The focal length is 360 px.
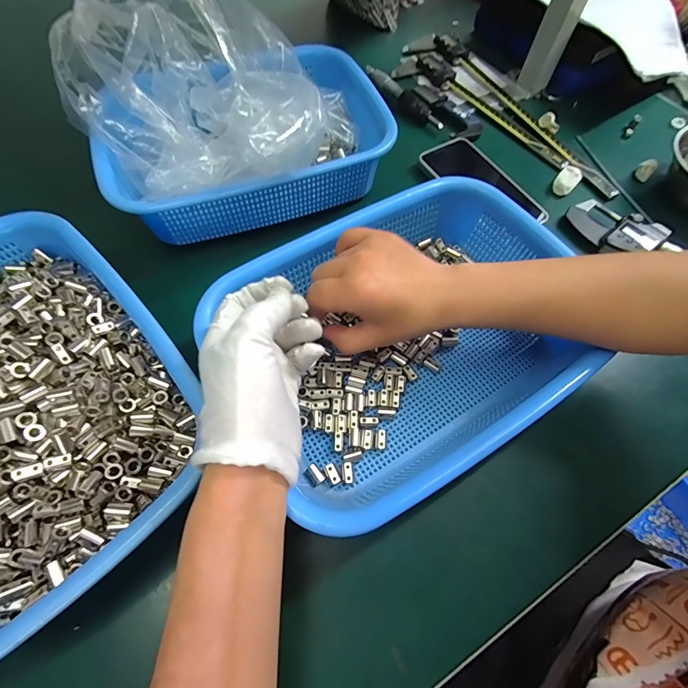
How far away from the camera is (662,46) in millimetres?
516

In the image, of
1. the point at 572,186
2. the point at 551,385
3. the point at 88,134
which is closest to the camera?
the point at 551,385

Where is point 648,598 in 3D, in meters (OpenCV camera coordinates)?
(0.185, 0.154, 0.217)

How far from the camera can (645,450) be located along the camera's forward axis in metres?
0.30

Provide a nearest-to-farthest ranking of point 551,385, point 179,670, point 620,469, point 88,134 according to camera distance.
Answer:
point 179,670, point 551,385, point 620,469, point 88,134

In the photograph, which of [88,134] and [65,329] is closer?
[65,329]

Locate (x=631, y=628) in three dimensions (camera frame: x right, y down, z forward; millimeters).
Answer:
(167, 166, 208)

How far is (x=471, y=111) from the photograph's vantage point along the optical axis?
19.08 inches

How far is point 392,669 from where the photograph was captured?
0.23 meters

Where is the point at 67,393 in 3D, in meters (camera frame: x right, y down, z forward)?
(-0.174, 0.031, 0.225)

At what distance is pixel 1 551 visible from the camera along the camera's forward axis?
0.688 ft

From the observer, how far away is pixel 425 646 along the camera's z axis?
0.768 ft

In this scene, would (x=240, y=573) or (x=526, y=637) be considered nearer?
(x=240, y=573)

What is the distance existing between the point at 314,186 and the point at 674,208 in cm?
42.6

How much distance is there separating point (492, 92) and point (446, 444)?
508 mm

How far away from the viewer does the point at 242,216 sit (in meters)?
0.36

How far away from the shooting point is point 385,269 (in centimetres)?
24.6

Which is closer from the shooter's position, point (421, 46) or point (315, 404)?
point (315, 404)

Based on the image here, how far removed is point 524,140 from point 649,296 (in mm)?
342

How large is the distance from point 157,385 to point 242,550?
13.7 cm

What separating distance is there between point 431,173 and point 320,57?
0.613ft

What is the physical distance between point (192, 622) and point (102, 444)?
0.13 metres

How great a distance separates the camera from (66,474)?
224 millimetres
